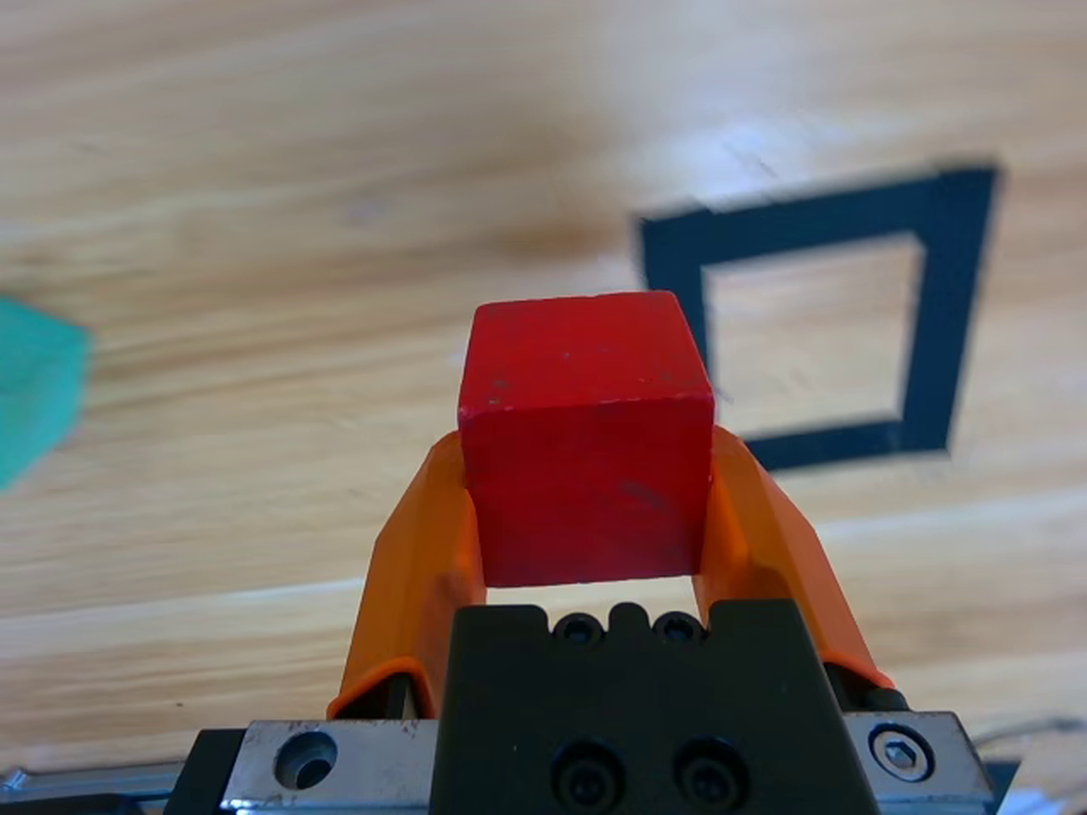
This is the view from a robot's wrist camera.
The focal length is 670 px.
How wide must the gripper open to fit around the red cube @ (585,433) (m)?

Approximately 0.04 meters.

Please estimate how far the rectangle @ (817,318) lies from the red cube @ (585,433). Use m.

Approximately 0.13 meters.

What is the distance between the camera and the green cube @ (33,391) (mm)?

Approximately 194 millimeters.

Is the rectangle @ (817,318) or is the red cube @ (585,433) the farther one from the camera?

The rectangle.

